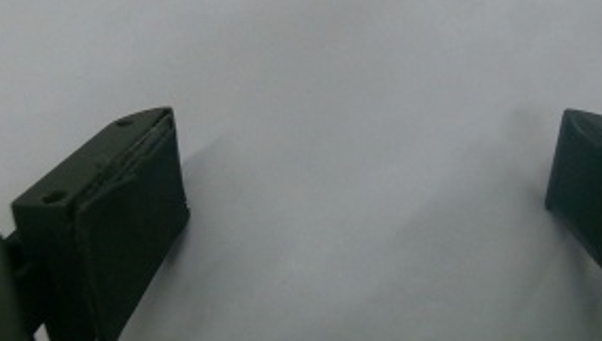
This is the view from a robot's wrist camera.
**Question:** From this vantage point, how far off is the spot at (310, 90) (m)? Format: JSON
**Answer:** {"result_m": 0.113}

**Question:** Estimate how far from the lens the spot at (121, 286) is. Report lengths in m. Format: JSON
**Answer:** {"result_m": 0.075}

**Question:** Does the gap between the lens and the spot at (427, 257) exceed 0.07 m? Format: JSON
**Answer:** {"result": true}

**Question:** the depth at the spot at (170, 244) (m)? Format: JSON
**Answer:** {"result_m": 0.095}

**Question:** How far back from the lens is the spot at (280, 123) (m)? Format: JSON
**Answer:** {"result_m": 0.110}

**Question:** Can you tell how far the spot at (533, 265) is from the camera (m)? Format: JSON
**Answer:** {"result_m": 0.096}

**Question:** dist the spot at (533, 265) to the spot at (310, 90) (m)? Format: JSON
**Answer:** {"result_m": 0.064}

